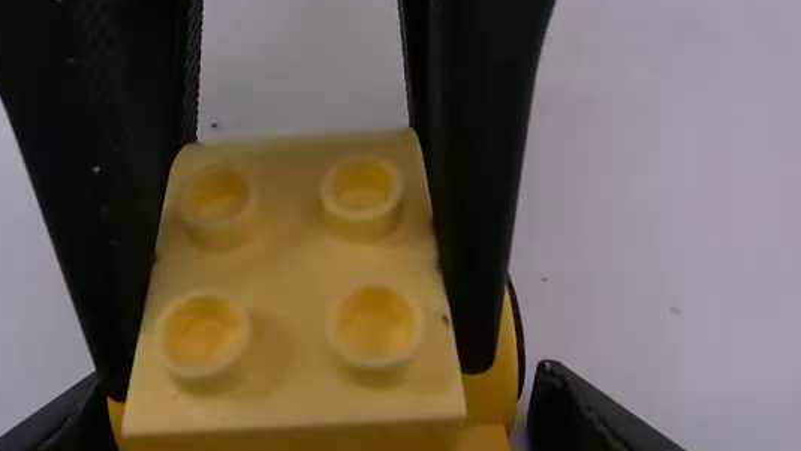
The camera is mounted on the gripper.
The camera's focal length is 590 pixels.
What's the distance between the gripper's fingertips and the paler yellow block @ [297, 355] (centimetres)? Return JSON.
Answer: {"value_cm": 3.7}
